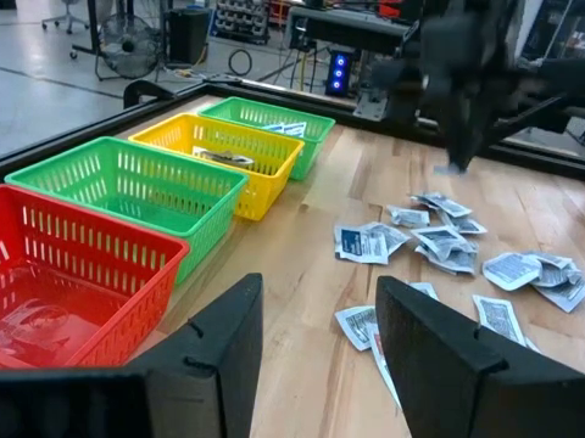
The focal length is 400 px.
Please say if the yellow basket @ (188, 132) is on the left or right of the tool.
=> left
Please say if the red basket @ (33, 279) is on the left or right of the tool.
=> left
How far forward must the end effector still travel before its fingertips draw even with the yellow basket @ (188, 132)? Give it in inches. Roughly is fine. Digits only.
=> 15
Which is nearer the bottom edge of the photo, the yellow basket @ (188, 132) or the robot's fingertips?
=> The robot's fingertips.
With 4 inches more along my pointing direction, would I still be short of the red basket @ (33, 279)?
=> Yes.
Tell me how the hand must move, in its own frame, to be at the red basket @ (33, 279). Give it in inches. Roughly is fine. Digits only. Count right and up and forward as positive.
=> -8, -3, 6
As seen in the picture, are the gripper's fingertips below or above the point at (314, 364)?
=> Above.
